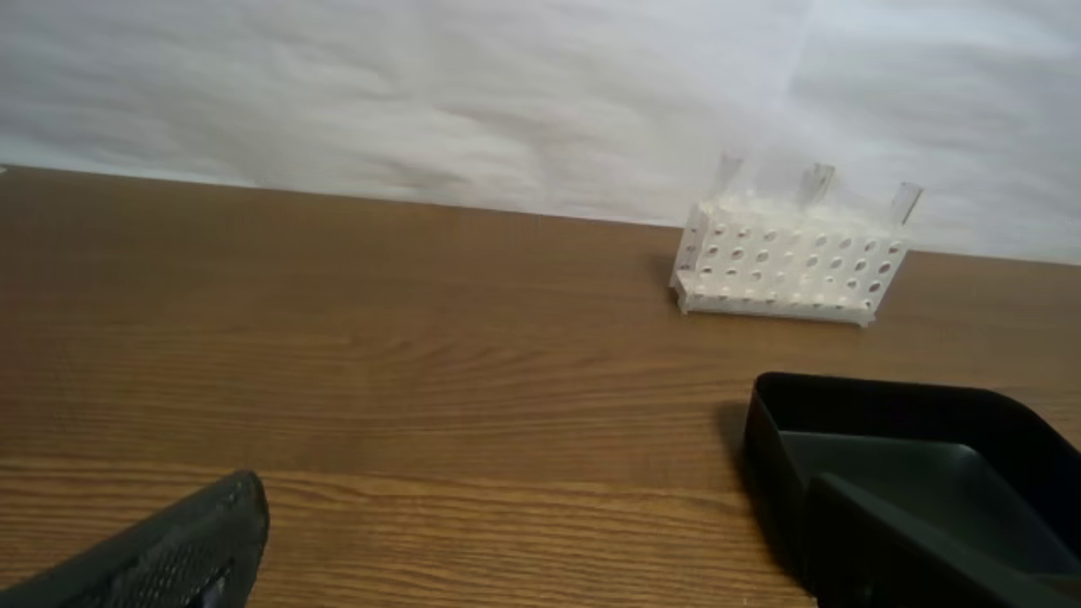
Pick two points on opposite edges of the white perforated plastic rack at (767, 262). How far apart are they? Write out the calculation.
True size ~ 18.0 cm
Opposite edges: (682, 241), (905, 256)
Size in the image = sqrt((905 - 682)**2 + (256 - 241)**2) = 224 px
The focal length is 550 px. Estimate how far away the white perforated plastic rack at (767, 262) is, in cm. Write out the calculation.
Depth = focal length * true size / size in the image = 550 * 18.0 / 224 = 44.2 cm
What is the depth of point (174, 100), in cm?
55.7
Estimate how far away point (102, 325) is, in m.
0.379
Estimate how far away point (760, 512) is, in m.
0.306
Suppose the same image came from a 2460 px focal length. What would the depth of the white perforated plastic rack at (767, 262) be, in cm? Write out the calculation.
Depth = focal length * true size / size in the image = 2460 * 18.0 / 224 = 197.7 cm
